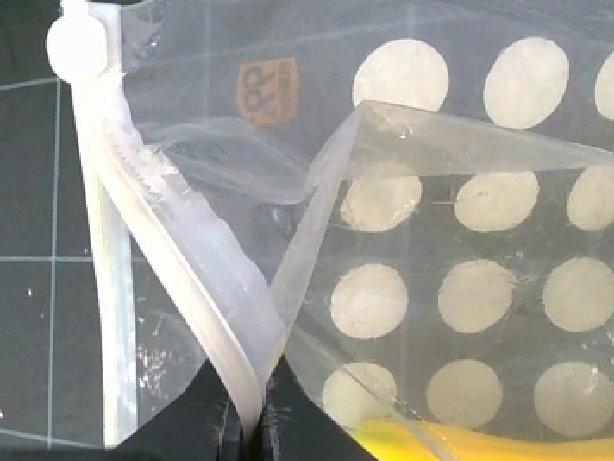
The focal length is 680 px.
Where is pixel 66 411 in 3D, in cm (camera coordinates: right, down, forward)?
(-14.1, 10.6, 38.0)

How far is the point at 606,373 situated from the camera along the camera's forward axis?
26.2 centimetres

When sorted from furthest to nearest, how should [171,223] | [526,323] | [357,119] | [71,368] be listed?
[71,368] > [357,119] > [526,323] > [171,223]

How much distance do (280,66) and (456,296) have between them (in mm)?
135

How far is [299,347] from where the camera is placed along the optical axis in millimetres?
282

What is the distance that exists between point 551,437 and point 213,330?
19.5 cm

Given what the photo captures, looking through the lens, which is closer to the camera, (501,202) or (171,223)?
(171,223)

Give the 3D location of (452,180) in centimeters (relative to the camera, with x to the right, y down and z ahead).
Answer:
(6.1, -2.1, 29.2)

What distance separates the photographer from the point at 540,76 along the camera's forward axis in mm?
284

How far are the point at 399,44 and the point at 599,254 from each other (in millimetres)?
123

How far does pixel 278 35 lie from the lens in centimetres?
33.2

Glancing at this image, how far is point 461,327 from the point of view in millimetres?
284

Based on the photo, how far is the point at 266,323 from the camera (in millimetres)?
124

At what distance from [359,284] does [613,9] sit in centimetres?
14.8

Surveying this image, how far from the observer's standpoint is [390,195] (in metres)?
0.299

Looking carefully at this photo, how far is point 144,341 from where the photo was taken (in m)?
0.336

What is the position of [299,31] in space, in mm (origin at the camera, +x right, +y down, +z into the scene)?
(-4, -94, 328)

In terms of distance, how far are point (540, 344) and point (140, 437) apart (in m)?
0.220

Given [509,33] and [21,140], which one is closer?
[509,33]

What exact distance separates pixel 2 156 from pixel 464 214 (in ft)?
0.946

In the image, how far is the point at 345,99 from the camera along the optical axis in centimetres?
30.9

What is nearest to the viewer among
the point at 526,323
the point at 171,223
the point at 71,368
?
the point at 171,223

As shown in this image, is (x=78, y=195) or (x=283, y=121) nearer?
(x=283, y=121)
